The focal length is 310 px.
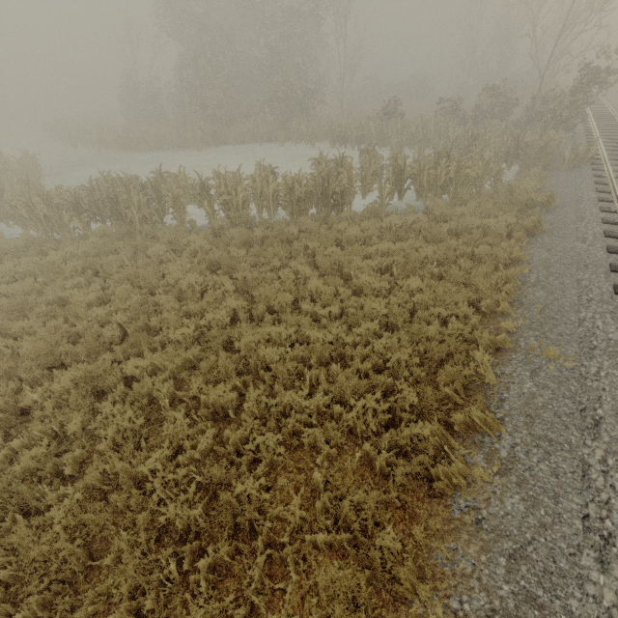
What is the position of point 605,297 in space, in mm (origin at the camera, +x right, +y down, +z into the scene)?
(6186, -231, 6438)

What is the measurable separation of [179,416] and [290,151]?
23610mm

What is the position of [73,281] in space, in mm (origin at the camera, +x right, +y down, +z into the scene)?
(-6884, -806, 9047)

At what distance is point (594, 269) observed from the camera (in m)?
7.31

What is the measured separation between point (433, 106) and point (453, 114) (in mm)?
15720

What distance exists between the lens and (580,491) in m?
3.79

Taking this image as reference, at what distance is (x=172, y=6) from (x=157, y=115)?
9.15m

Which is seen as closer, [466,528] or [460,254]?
[466,528]

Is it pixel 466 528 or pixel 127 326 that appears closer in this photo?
pixel 466 528

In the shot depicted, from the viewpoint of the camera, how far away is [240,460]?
15.4ft

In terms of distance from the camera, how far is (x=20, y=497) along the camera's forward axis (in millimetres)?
4637

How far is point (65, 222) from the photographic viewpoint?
1208cm

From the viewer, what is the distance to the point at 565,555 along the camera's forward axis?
331 cm

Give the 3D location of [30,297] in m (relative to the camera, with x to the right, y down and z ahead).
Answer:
(-7.46, -0.30, 8.27)

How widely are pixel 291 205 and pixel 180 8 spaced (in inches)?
1104

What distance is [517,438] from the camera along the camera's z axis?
4387mm

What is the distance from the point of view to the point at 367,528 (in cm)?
405

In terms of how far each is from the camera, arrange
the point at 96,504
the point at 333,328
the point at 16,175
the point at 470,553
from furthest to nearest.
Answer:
the point at 16,175
the point at 333,328
the point at 96,504
the point at 470,553

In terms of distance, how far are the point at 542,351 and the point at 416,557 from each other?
415 cm

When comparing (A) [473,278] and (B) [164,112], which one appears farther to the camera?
(B) [164,112]

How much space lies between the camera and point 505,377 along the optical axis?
17.6 feet

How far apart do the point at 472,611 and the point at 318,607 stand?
162 cm

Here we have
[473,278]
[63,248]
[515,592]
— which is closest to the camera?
[515,592]
